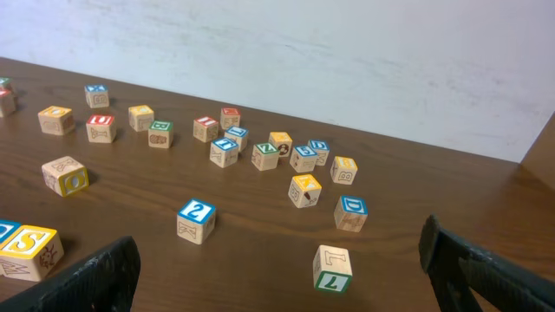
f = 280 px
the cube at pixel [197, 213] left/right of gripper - Left
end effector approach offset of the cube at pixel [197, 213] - 6.4 in
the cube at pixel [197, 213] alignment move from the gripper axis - 3.1 in to the left, then 4.0 in down
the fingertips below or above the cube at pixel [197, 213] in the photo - Below
